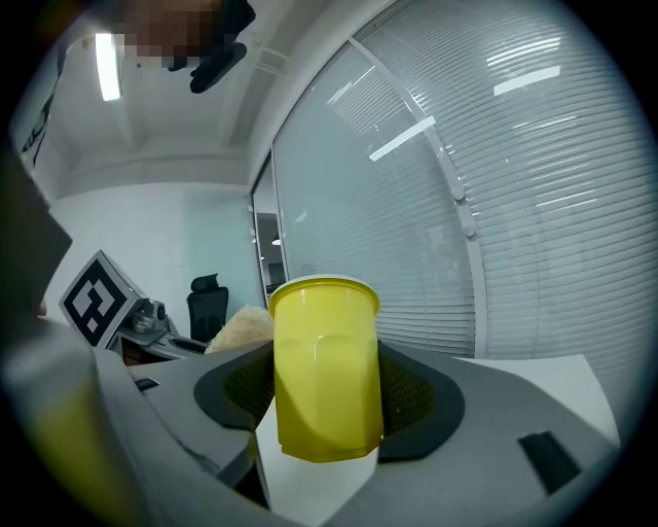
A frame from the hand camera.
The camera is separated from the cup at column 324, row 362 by 6.0 centimeters.
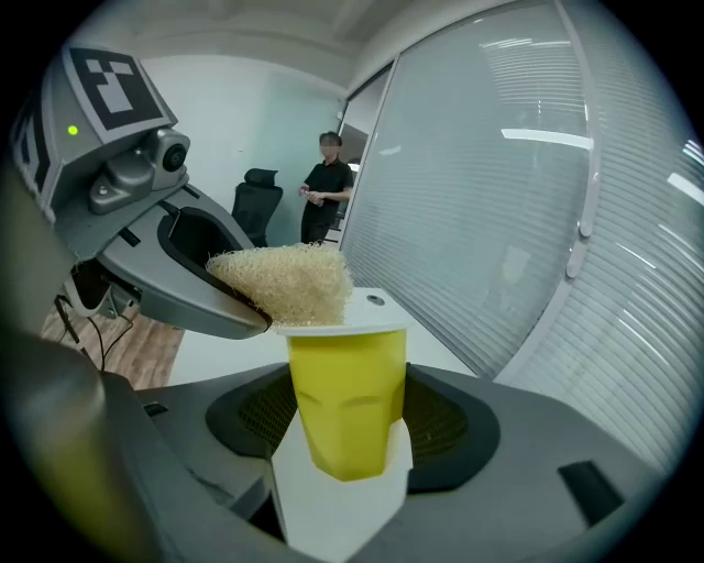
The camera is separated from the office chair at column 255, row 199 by 120.9 centimeters.
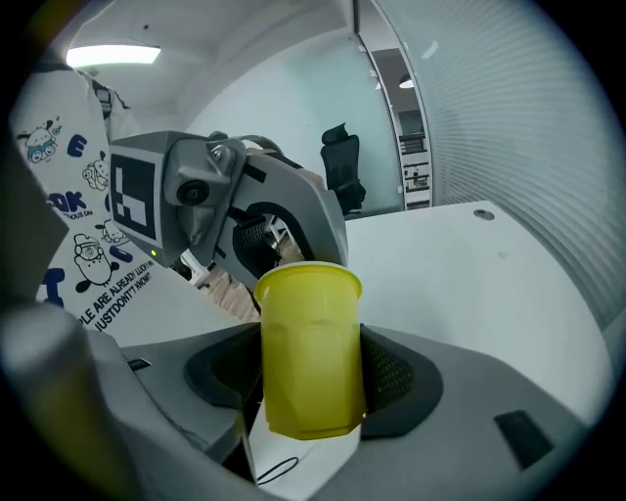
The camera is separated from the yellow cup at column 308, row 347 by 7.1 centimeters.
